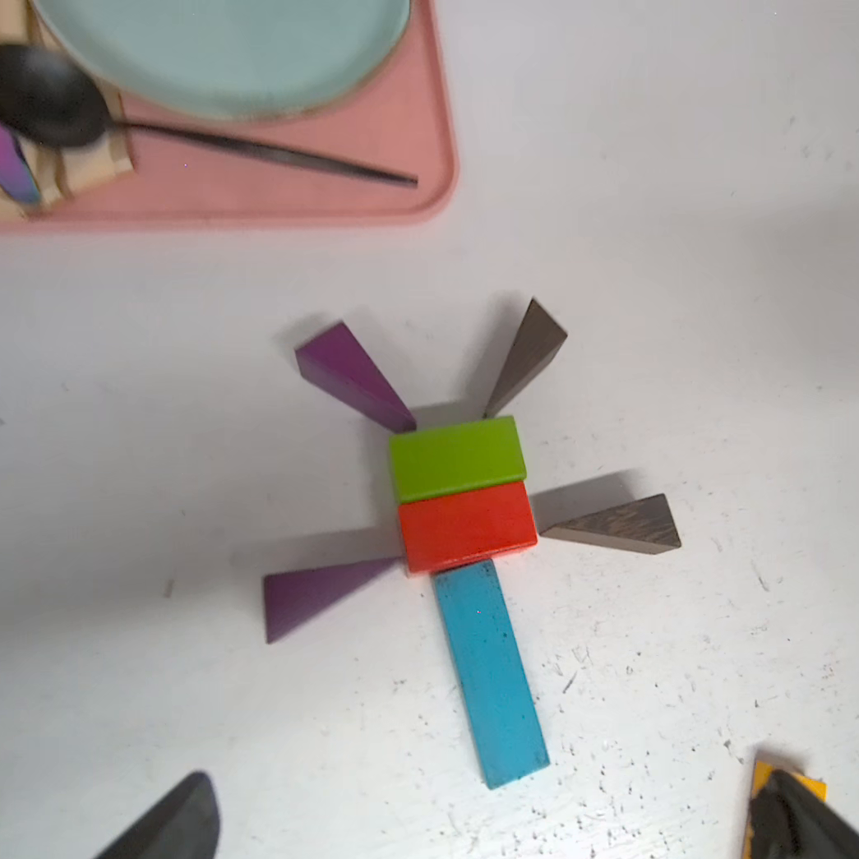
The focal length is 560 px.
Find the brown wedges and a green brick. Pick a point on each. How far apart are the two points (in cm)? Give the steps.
Brown wedges: at (616, 524), depth ~ 26.2 cm
Green brick: at (456, 456), depth ~ 25.5 cm
Offset in the image plane ~ 8.1 cm
Depth offset = 26.2 - 25.5 = 0.7 cm
Straight-line distance = sqrt(offset in the image plane**2 + depth offset**2) = sqrt(8.1**2 + 0.7**2) = 8.1 cm
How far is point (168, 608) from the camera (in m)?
0.245
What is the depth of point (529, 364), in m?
0.274
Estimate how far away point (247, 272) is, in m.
0.286
